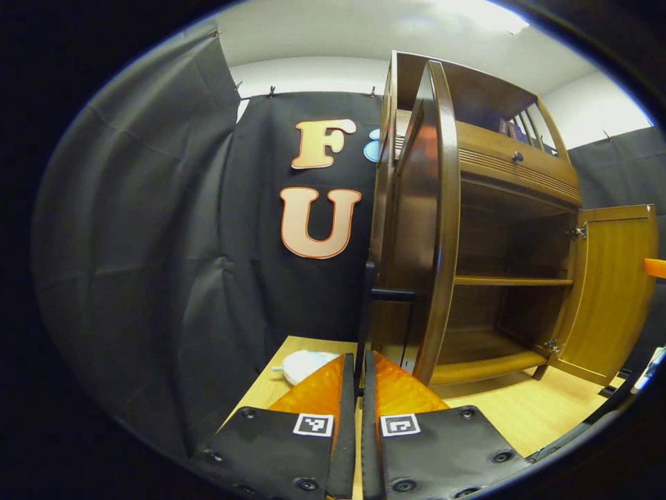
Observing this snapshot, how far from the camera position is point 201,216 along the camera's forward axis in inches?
29.37

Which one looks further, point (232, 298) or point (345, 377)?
point (232, 298)

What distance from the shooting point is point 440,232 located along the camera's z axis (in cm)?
16.9

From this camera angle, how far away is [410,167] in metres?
0.292

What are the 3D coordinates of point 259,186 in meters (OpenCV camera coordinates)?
(-0.338, -0.321, 0.926)

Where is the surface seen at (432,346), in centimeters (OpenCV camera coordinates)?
(8.8, 10.0, 16.9)

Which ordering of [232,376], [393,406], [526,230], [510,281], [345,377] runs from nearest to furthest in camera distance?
[393,406] → [345,377] → [510,281] → [526,230] → [232,376]

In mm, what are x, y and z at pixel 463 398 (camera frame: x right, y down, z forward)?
(328, 450, 381)

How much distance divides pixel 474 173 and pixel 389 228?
0.713 feet

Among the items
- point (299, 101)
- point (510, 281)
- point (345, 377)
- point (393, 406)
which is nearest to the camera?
point (393, 406)

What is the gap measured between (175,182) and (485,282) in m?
0.936

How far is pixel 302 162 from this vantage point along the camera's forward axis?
2.931ft

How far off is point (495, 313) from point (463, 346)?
0.851 feet

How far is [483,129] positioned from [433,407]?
56.1 centimetres

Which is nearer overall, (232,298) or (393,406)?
(393,406)

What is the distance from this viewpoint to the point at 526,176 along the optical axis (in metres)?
0.327

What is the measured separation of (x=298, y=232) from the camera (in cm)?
89.3

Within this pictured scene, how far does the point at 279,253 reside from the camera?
92.1cm

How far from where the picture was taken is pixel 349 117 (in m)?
0.908

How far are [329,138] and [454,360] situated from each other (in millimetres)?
1089

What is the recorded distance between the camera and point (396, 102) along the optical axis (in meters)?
0.404

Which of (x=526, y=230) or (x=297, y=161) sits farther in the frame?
(x=297, y=161)

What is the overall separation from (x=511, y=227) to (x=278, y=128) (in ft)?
3.811
